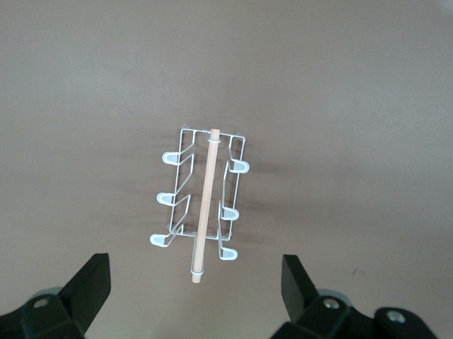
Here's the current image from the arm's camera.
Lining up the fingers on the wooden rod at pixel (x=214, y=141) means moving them 0.010 m to the right and 0.068 m up.
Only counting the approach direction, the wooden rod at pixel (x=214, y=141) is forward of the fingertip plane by 0.280 m.
